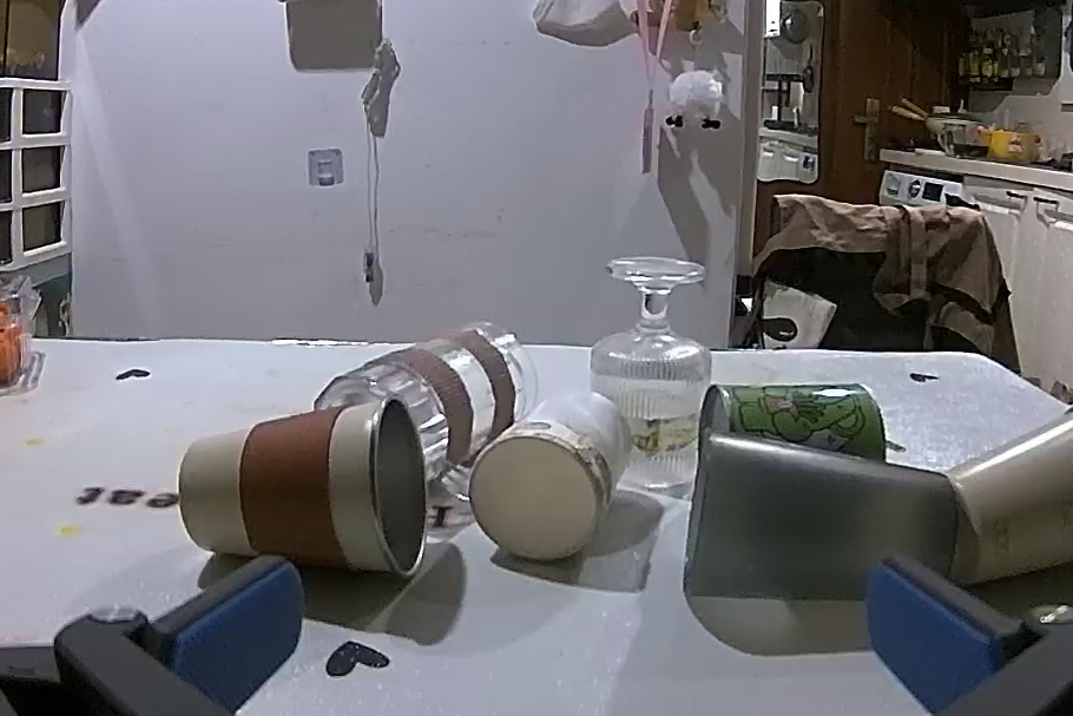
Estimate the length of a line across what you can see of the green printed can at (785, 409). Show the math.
Real size: about 8.9 cm
Endpoints: (710, 397), (883, 425)
Size in the image = sqrt((883 - 710)^2 + (425 - 397)^2) = 175 px
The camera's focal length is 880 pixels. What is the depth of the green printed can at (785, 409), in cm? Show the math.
Depth = focal length * real size / size in the image = 880 * 8.9 / 175 = 44.8 cm
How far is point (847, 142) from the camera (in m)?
3.445
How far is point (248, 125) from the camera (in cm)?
128.7
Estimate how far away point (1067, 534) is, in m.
0.361
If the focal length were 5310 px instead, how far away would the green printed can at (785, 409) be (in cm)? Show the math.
Depth = focal length * real size / size in the image = 5310 * 8.9 / 175 = 270.1 cm
